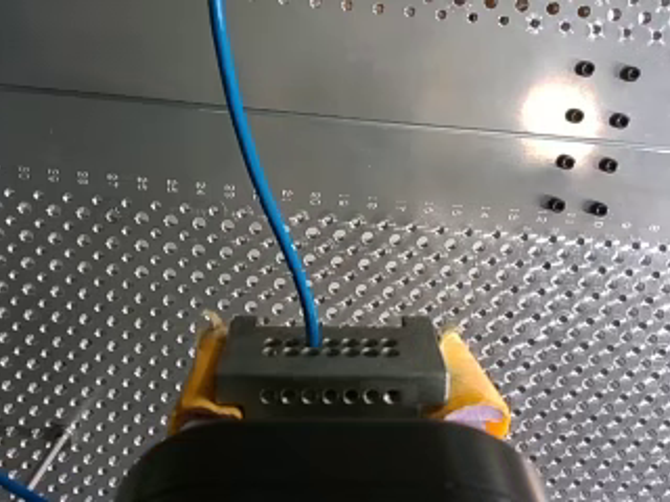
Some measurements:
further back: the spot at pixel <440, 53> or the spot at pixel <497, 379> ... The spot at pixel <497, 379>
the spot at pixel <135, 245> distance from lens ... 0.45 m
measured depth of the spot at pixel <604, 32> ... 0.42 m
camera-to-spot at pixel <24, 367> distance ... 0.47 m
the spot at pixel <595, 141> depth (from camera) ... 0.44 m
